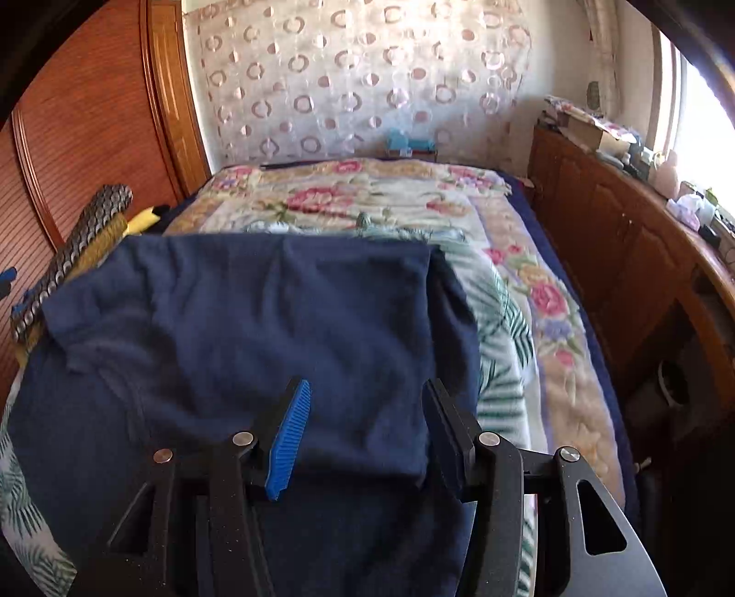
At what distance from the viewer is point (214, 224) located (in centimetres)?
85.1

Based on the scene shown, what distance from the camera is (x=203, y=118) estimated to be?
4.772 feet

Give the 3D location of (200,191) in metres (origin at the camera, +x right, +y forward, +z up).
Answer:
(-0.773, 1.062, 0.564)

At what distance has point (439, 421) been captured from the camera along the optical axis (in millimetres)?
86

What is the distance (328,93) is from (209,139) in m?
0.960

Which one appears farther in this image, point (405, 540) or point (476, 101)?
point (476, 101)

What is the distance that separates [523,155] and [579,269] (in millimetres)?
925

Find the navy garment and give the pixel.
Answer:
(257, 331)

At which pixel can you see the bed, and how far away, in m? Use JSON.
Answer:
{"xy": [542, 294], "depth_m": 0.587}

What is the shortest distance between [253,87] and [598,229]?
2152 millimetres

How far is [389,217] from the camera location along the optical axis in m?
0.813

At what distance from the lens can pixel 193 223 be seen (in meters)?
0.869

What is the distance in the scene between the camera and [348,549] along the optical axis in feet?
0.374

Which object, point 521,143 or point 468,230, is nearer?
point 468,230

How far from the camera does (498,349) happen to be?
0.648ft

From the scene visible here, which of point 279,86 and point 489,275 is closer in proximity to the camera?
point 489,275

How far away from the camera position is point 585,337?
49.9cm

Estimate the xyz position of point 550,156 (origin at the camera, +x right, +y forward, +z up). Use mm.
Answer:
(1094, 1260, 946)

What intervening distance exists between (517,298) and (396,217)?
16.68 inches
